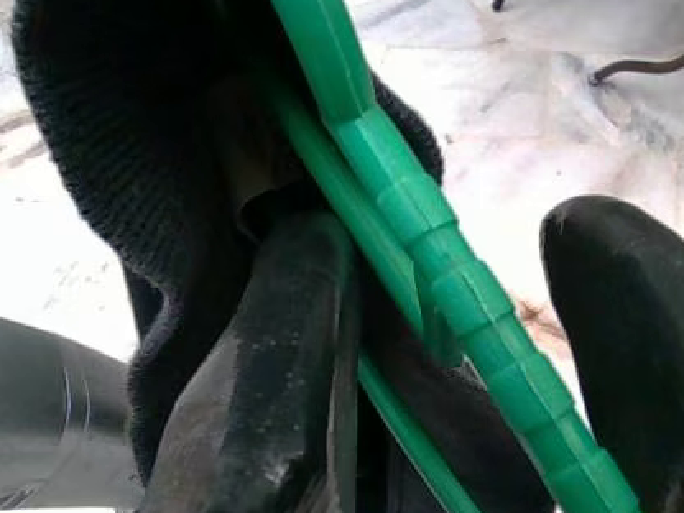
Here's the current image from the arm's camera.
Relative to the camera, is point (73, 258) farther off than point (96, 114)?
Yes
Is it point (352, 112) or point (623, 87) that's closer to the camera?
point (352, 112)
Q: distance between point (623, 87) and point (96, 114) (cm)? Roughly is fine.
135
